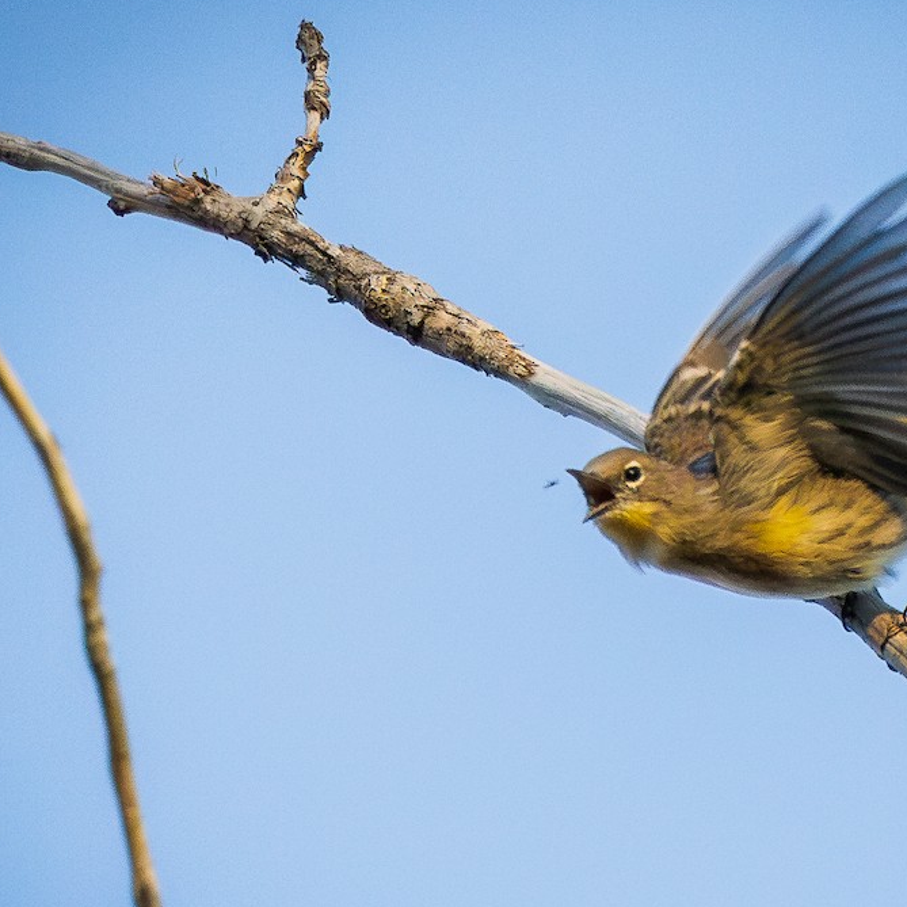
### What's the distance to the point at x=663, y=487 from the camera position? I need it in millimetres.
The point at x=663, y=487 sits about 436 mm away.

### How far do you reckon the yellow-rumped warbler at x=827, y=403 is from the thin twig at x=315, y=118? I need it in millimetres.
I'd say 112 mm.

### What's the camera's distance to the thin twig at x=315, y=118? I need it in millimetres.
I'd say 450 mm.

